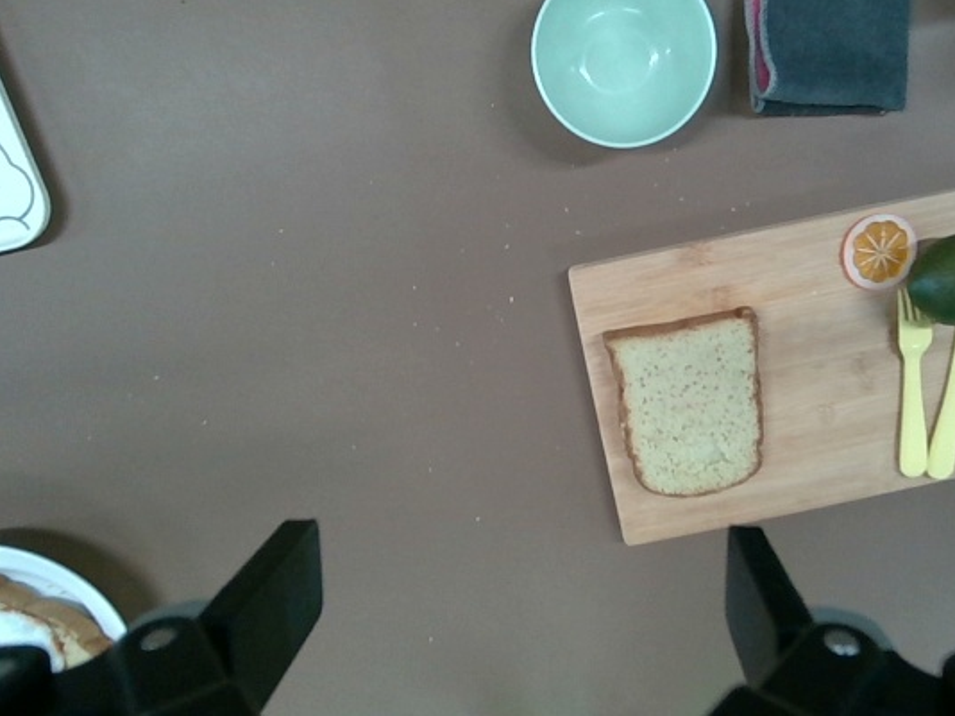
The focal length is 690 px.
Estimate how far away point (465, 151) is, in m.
0.51
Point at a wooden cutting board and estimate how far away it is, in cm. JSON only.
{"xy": [827, 362], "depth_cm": 54.0}
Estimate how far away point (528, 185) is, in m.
0.51
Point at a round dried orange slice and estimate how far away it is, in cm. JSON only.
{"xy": [878, 251], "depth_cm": 51.5}
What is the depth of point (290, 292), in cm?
52.5
